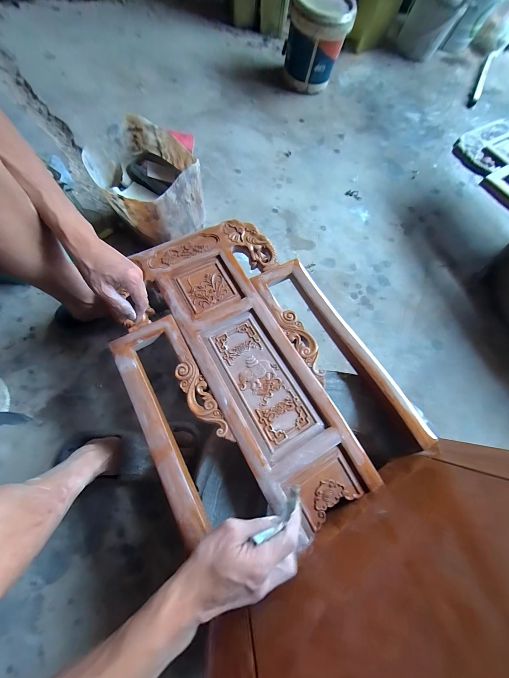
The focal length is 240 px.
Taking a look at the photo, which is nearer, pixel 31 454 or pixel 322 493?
pixel 322 493

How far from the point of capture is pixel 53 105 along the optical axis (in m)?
0.730

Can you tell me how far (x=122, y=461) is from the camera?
17.39 inches

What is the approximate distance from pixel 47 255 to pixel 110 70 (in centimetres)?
91.0

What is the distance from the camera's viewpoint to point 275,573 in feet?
0.915

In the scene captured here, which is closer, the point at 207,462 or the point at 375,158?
the point at 207,462

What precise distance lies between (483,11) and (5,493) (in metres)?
1.978

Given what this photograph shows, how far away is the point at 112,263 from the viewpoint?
14.14 inches

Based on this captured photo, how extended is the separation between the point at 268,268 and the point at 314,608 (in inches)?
20.65

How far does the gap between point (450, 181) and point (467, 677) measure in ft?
3.918

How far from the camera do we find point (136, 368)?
0.431 meters

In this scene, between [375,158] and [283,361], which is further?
[375,158]

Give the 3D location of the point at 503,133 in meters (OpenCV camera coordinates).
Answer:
(0.753, -0.622, 0.719)

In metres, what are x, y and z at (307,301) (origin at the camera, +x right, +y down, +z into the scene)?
(0.117, -0.081, 0.520)

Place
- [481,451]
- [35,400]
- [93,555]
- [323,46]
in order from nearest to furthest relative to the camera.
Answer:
1. [481,451]
2. [93,555]
3. [35,400]
4. [323,46]

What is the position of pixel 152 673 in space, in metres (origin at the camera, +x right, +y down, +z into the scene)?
(-0.092, 0.304, 0.216)

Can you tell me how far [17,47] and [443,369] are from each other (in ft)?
5.615

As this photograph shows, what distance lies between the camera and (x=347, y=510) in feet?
1.198

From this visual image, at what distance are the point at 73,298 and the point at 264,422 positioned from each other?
0.440 metres

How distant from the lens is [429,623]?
199mm

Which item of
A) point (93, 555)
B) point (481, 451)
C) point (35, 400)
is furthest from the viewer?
point (35, 400)

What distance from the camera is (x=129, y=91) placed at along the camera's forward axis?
77.5 cm

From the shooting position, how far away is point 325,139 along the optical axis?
83.1cm
